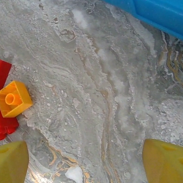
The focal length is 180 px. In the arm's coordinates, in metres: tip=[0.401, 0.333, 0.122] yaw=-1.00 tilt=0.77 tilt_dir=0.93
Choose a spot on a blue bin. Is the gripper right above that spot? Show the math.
Blue bin: pixel (157, 7)
Spot straight below the gripper: (117, 139)
Error right in the picture ≈ 0.049 m
Error up in the picture ≈ 0.100 m
Picture right, in the arm's axes = (cos(yaw), sin(yaw)) = (cos(-1.00), sin(-1.00)) = (0.540, -0.841)
Picture up, in the arm's axes = (-sin(yaw), cos(yaw)) = (0.841, 0.540)
Move = error right × picture right + error up × picture up = 0.049 × (0.540, -0.841) + 0.100 × (0.841, 0.540) = (0.111, 0.013) m
Goal = tip + move = (0.401, 0.333) + (0.111, 0.013) = (0.512, 0.346) m
Distance to move = √(0.111² + 0.013²) = 0.112 m
Lined up (within 0.02 m)? 0.112 ≥ 0.02, so no
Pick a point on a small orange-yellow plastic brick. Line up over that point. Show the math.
Small orange-yellow plastic brick: pixel (14, 99)
Spot straight below the gripper: (117, 139)
Error right in the picture ≈ -0.111 m
Error up in the picture ≈ 0.045 m
Picture right, in the arm's axes = (cos(yaw), sin(yaw)) = (cos(-1.00), sin(-1.00)) = (0.540, -0.841)
Picture up, in the arm's axes = (-sin(yaw), cos(yaw)) = (0.841, 0.540)
Move = error right × picture right + error up × picture up = -0.111 × (0.540, -0.841) + 0.045 × (0.841, 0.540) = (-0.022, 0.118) m
Goal = tip + move = (0.401, 0.333) + (-0.022, 0.118) = (0.379, 0.451) m
Distance to move = √((-0.022)² + 0.118²) = 0.120 m
Lined up already (within 0.02 m)? 0.120 ≥ 0.02, so no
